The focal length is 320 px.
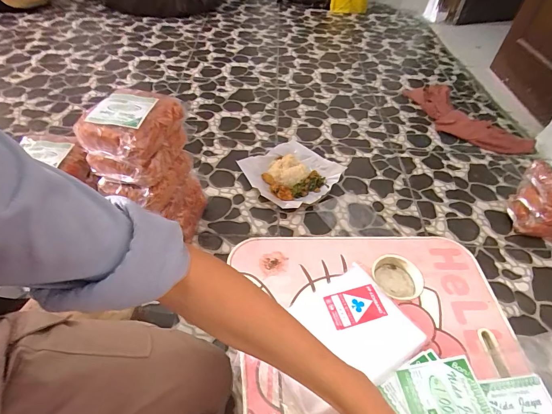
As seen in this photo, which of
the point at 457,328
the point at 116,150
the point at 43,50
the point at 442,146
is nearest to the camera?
the point at 457,328

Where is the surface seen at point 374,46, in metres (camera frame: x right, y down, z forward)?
(0.453, -0.731, 1.430)

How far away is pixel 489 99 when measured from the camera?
48.21 inches

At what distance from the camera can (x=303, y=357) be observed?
0.280 meters

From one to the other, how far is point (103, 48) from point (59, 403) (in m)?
1.271

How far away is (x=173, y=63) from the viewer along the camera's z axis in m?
1.229

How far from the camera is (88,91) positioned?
3.541 ft

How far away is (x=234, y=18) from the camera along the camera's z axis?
4.947 ft

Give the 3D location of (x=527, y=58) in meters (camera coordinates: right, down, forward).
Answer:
(0.952, -0.561, 1.167)

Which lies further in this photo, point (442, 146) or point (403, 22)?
point (403, 22)

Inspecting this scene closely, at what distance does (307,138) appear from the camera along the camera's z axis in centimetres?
104.9

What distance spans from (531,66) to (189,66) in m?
1.281

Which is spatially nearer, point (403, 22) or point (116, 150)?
point (116, 150)

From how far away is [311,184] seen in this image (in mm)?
902

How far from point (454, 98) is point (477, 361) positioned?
1.109m

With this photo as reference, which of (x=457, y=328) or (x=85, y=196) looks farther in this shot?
(x=457, y=328)

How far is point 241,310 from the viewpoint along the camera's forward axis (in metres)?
0.286

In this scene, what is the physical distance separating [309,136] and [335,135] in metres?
0.092

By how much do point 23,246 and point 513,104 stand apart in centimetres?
151.1

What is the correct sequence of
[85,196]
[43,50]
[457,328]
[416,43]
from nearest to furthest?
[85,196]
[457,328]
[43,50]
[416,43]

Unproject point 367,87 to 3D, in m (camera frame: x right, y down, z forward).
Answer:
(0.371, -0.486, 1.272)

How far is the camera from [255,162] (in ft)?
3.035

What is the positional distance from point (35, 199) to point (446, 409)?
17.24 inches
